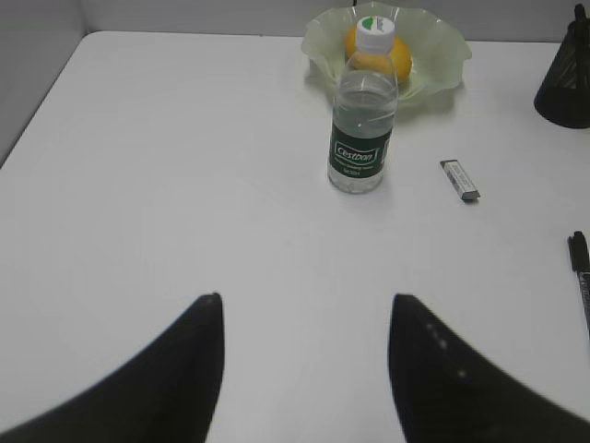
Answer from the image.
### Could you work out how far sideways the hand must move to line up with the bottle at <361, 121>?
2.2in to the right, approximately.

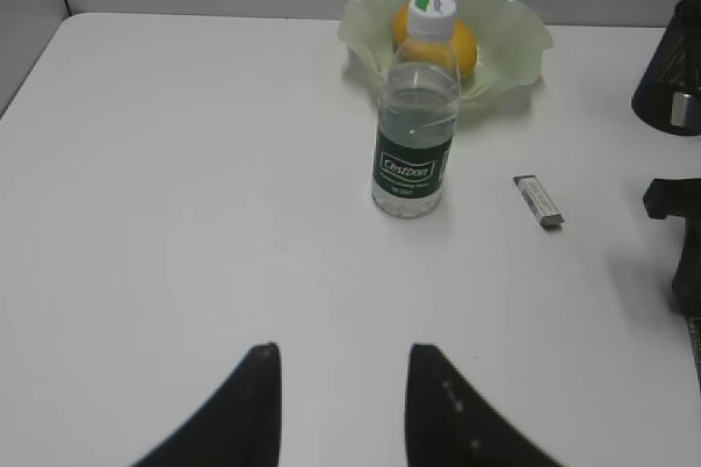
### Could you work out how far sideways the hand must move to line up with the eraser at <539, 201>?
6.7in to the right, approximately.

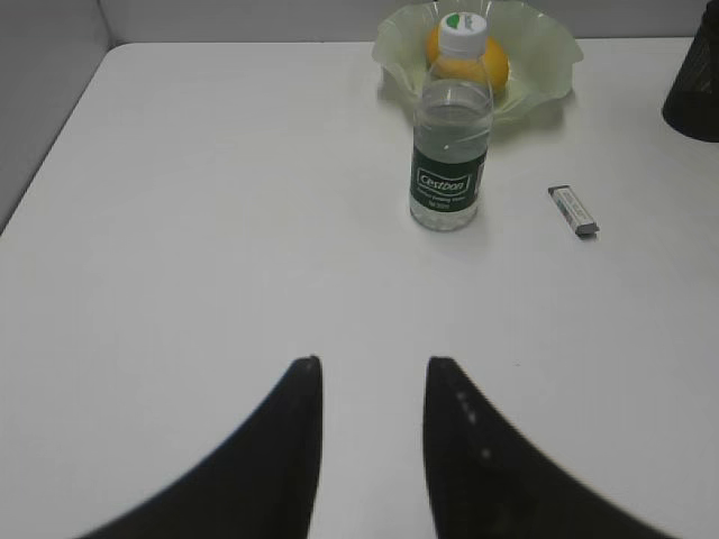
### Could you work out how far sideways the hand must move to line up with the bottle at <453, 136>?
2.5in to the right, approximately.

